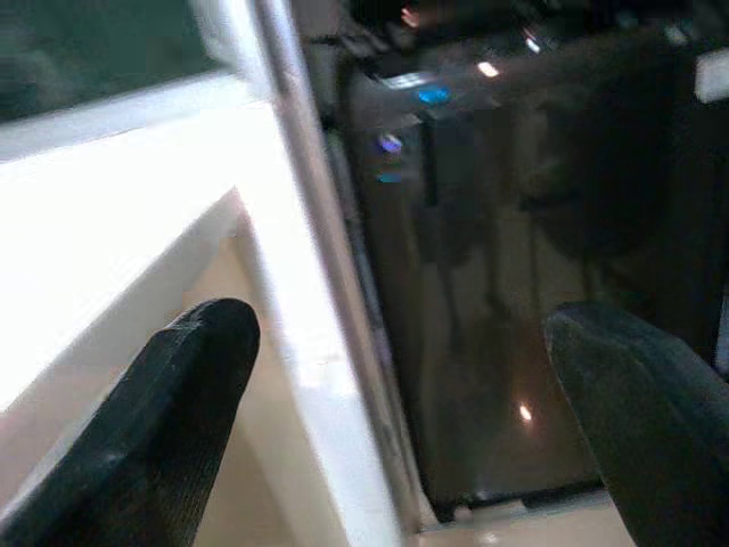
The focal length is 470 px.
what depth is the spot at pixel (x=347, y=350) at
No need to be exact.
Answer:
53 centimeters
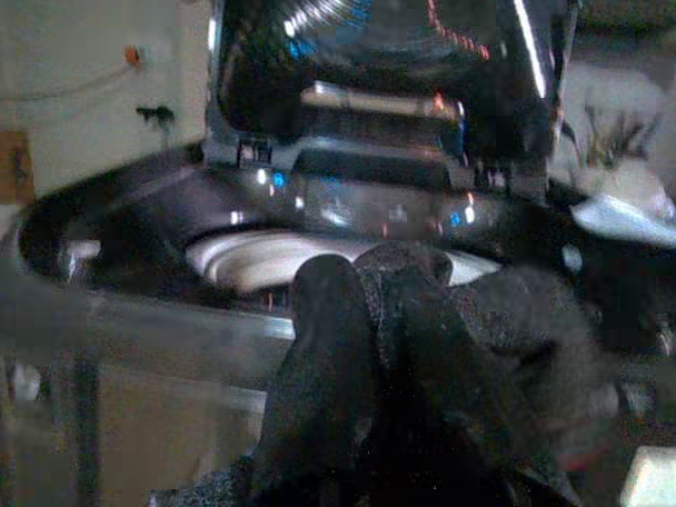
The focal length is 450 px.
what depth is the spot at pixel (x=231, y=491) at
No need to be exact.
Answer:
6 centimeters
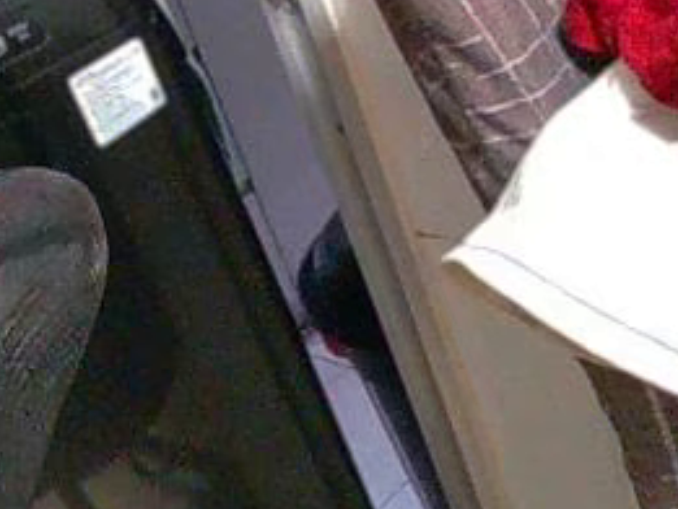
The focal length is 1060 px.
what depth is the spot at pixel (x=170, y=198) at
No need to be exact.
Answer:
64 centimeters
